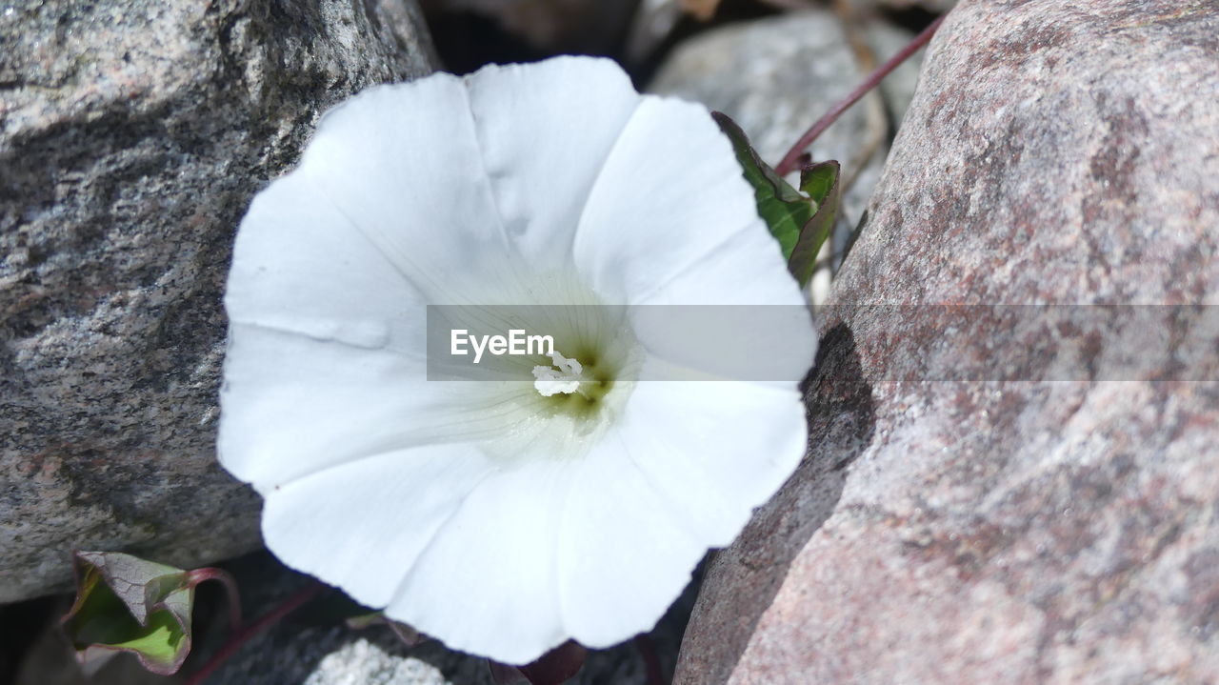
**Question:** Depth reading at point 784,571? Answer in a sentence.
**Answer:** That's 11.9cm.

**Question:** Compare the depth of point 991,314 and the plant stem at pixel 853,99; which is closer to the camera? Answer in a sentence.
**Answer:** Point 991,314 is closer to the camera.

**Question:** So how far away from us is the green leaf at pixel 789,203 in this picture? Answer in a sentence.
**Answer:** It's 13.1cm away.

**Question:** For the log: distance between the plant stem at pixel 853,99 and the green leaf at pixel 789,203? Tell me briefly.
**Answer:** 3.6cm or so.

